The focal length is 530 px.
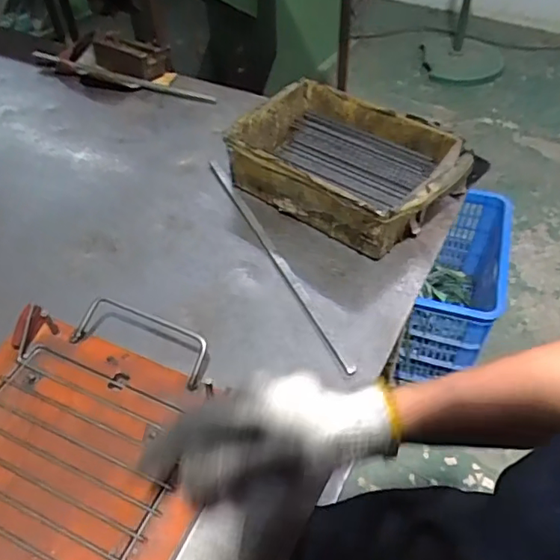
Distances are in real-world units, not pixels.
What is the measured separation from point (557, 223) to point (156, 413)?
4.887 feet

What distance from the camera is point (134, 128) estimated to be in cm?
80.3

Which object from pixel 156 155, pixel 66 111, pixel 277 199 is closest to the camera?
pixel 277 199

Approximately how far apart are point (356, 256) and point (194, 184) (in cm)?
24.1

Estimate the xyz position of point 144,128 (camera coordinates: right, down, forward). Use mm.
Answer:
(-204, -227, 801)

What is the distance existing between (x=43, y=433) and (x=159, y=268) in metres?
0.212

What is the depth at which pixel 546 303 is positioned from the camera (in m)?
1.438

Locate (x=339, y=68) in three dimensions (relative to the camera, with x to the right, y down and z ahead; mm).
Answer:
(279, -987, 2475)

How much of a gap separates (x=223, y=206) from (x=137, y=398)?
0.274 meters

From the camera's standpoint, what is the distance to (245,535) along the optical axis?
1.362 ft

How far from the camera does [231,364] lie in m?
0.519

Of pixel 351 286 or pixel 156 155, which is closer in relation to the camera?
pixel 351 286

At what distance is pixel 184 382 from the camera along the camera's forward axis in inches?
19.16

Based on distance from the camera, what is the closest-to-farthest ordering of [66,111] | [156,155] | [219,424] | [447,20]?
[219,424] → [156,155] → [66,111] → [447,20]

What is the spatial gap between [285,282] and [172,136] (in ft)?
1.106

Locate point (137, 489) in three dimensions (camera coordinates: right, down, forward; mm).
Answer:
(-113, 166, 426)

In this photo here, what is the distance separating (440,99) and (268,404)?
6.647 ft

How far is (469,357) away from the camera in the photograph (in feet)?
3.785

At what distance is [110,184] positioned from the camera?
0.704 m

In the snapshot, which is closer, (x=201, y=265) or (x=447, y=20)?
(x=201, y=265)

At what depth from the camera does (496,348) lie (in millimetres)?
1381

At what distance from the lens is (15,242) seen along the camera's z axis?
64.2 centimetres

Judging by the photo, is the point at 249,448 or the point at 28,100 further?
the point at 28,100
